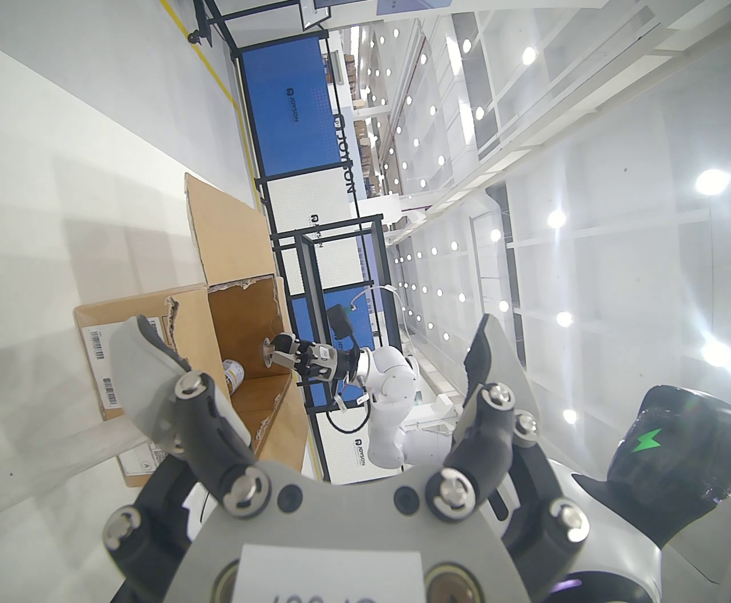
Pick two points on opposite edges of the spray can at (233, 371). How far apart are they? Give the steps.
True size ≈ 5.6 cm
Endpoints: (231, 359), (237, 387)
Size in pixels = √((237 - 231)² + (387 - 359)²) = 29 px
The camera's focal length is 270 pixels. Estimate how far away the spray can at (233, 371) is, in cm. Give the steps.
Depth = focal length · true size / size in pixels = 270 · 5.6 / 29 = 52.1 cm
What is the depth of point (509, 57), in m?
3.72
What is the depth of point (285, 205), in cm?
330.1
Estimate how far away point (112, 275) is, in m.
0.36
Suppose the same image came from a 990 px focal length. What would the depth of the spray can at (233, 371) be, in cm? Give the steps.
Depth = focal length · true size / size in pixels = 990 · 5.6 / 29 = 191.2 cm
